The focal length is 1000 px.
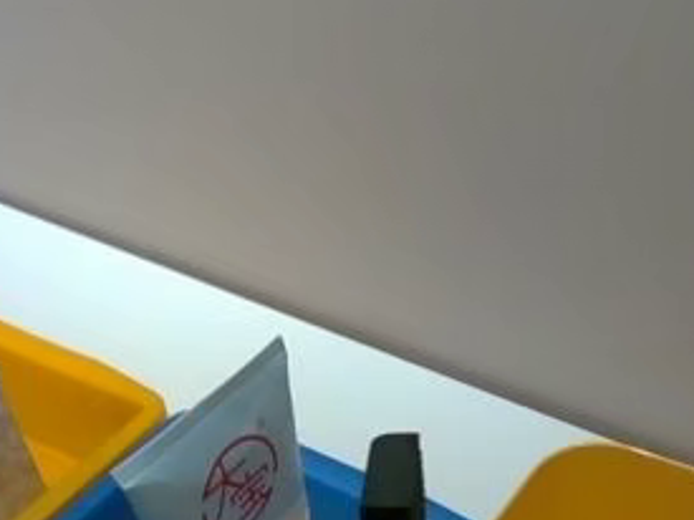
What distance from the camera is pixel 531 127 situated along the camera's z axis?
44.3cm

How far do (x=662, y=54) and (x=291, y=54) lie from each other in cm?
19.7

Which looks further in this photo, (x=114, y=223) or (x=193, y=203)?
(x=114, y=223)

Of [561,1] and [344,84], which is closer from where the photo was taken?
[561,1]

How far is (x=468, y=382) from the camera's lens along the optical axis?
0.569 m

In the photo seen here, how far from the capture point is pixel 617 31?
0.391 metres

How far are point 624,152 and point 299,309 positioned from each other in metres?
0.272

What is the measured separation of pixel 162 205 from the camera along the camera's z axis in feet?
2.139

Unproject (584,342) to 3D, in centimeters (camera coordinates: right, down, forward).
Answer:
(12.0, 4.1, 49.4)

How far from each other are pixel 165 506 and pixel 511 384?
0.922 ft

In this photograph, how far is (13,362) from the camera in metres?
0.521

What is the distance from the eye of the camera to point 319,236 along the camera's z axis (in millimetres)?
578

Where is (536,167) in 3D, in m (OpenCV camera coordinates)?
(0.087, -0.042, 0.453)

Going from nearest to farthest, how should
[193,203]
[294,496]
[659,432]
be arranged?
[294,496]
[659,432]
[193,203]

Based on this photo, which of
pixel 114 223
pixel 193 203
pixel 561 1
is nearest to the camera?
pixel 561 1

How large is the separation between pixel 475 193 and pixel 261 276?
19.5 centimetres

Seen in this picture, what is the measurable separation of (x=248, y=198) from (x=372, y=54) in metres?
0.149

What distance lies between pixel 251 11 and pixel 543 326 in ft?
0.696

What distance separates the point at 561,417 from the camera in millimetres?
541

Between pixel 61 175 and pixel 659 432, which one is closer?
pixel 659 432

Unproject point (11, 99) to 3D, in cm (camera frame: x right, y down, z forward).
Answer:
(-20.7, -9.9, 68.5)

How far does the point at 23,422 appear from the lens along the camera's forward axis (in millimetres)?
545

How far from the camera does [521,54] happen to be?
426mm
